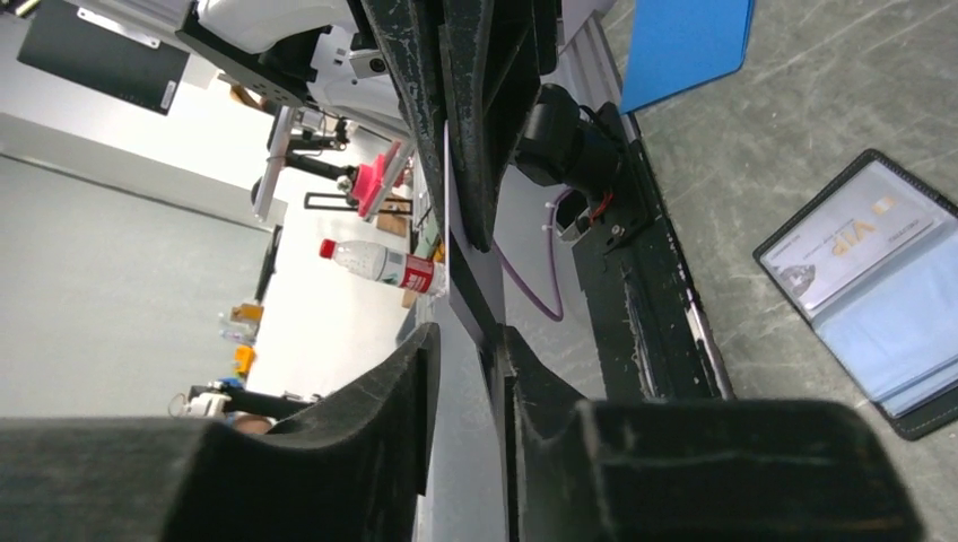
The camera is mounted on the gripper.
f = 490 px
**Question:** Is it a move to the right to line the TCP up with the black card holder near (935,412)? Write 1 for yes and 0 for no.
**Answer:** 1

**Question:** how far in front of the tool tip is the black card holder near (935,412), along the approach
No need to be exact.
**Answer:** roughly 3 cm

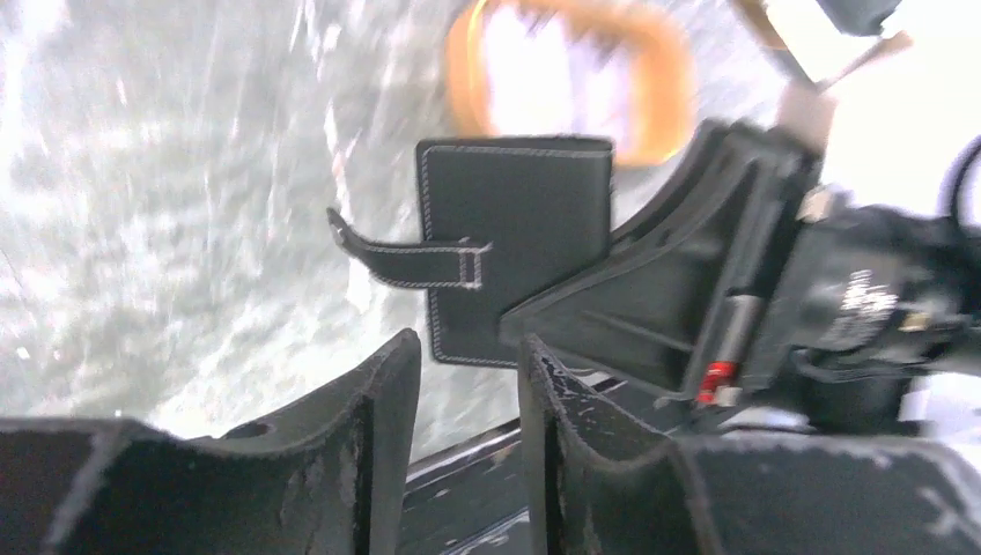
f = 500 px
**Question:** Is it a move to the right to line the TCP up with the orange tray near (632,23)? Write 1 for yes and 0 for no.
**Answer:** 1

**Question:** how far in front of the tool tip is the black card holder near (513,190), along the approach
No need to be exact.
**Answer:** roughly 7 cm

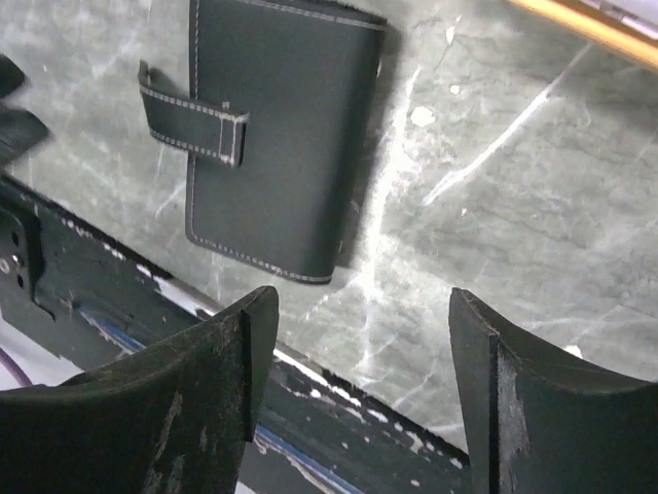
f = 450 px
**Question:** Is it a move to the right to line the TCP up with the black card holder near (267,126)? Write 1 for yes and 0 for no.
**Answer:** 0

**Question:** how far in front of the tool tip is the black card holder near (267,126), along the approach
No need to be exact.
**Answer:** roughly 6 cm

